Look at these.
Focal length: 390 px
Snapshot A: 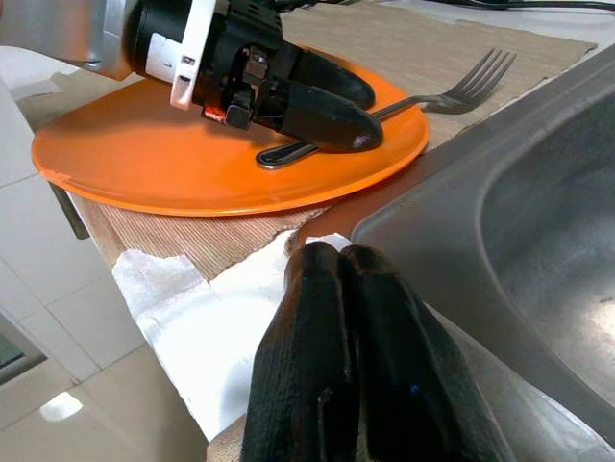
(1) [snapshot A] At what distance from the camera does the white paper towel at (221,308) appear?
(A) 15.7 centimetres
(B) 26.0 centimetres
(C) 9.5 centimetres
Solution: (A) 15.7 centimetres
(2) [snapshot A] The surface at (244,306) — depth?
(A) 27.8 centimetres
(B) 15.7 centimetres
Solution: (B) 15.7 centimetres
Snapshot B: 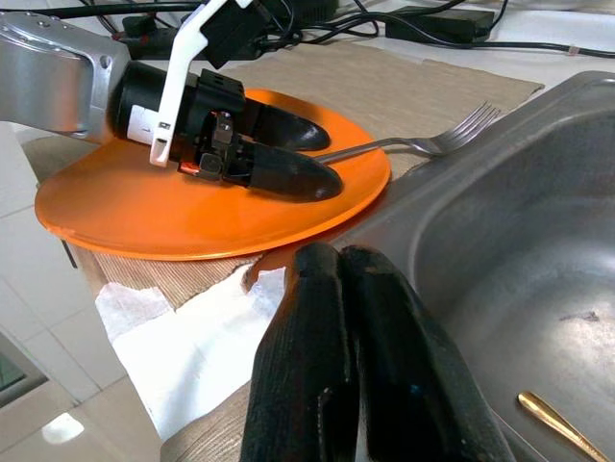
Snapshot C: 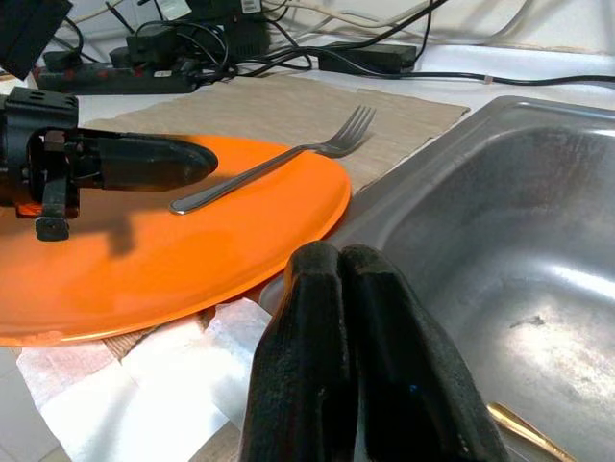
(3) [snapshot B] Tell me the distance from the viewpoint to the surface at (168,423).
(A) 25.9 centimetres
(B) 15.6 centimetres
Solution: (B) 15.6 centimetres
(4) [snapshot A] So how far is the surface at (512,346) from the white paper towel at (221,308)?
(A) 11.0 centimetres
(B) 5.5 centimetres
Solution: (A) 11.0 centimetres
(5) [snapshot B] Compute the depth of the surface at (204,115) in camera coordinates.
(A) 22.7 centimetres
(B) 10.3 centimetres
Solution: (A) 22.7 centimetres
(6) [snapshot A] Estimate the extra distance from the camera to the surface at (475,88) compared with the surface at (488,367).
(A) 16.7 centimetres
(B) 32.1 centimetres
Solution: (A) 16.7 centimetres
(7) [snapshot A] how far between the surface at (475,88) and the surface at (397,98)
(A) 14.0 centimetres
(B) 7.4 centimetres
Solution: (B) 7.4 centimetres
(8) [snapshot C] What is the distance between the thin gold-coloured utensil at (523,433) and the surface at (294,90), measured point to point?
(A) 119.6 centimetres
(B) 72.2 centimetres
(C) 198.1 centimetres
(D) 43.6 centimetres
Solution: (D) 43.6 centimetres
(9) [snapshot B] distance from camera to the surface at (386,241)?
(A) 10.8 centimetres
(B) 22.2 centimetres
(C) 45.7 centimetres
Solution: (B) 22.2 centimetres
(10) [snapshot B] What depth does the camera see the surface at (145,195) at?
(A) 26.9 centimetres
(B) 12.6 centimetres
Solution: (A) 26.9 centimetres
